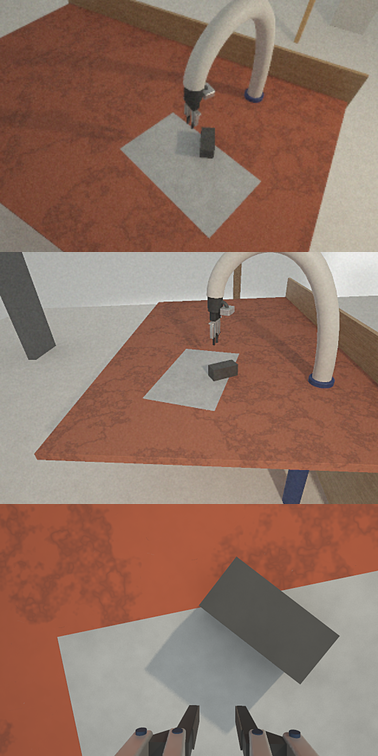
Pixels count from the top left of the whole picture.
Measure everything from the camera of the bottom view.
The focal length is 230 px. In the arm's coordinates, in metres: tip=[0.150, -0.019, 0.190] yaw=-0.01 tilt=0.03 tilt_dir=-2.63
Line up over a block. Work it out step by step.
Block: at (269, 621)
Where the gripper would land: (220, 671)
Offset right in the image ≈ 0.042 m
Offset up in the image ≈ 0.056 m
Image right, in the arm's axes = (cos(yaw), sin(yaw)) = (cos(-0.01), sin(-0.01)) = (1.000, -0.010)
Image up, in the arm's axes = (-sin(yaw), cos(yaw)) = (0.010, 1.000)
Move = offset right × image right + offset up × image up = 0.042 × (1.000, -0.010) + 0.056 × (0.010, 1.000) = (0.043, 0.056) m
New position = tip + move = (0.150, -0.019) + (0.043, 0.056) = (0.193, 0.037) m
Length of the move = √(0.043² + 0.056²) = 0.071 m
Lined up already (within 0.02 m)? 0.071 ≥ 0.02, so no
